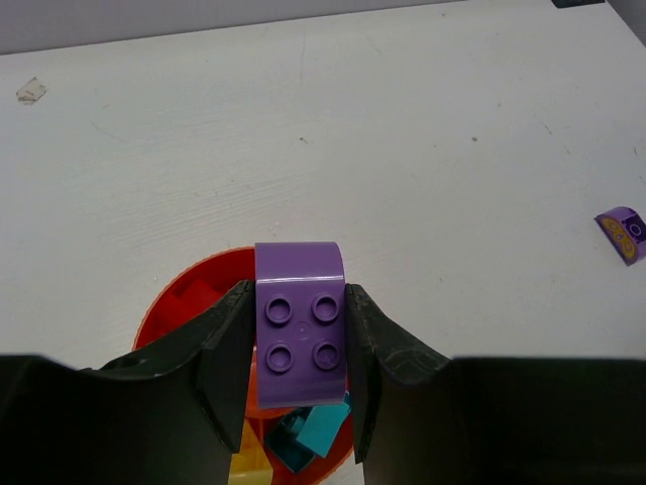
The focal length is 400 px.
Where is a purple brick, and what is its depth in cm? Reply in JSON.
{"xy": [299, 275], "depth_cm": 13.8}
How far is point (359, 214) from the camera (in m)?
0.40
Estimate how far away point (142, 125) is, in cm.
38.8
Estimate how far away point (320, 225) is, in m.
0.39
